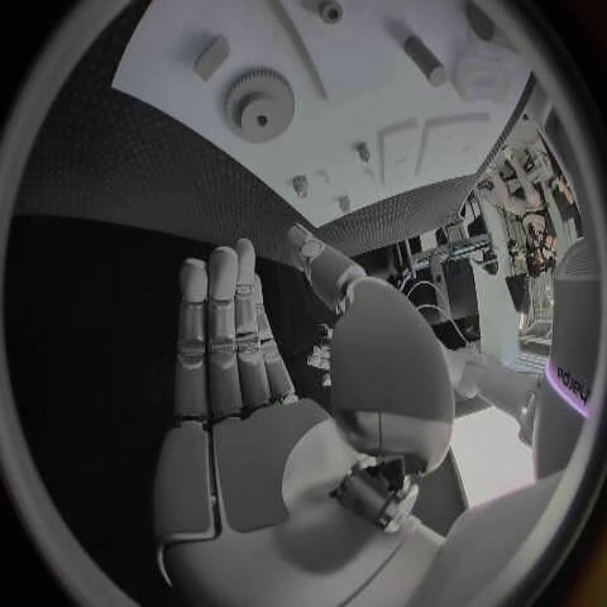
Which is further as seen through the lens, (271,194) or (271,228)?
(271,228)

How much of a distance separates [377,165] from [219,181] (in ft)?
0.731

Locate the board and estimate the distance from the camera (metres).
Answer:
(367, 141), 0.164 metres

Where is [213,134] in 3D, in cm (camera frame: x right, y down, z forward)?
(-8.3, -13.1, 12.2)

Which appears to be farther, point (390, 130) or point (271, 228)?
point (271, 228)

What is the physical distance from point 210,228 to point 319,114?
0.239 meters

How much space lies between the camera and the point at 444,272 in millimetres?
878

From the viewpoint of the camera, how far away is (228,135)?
0.426 feet

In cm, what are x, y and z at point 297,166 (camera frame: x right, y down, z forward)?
(-0.1, -14.3, 19.5)

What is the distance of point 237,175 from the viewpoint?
18.6 cm

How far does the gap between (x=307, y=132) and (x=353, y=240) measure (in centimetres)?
41.0

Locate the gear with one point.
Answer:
[259,104]

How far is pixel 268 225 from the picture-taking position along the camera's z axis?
1.088ft

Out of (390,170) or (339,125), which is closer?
(339,125)

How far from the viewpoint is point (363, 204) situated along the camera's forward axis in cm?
31.3

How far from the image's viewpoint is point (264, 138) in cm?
12.8

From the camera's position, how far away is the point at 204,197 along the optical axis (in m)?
0.202

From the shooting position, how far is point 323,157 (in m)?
0.186

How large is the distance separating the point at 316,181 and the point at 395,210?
249mm
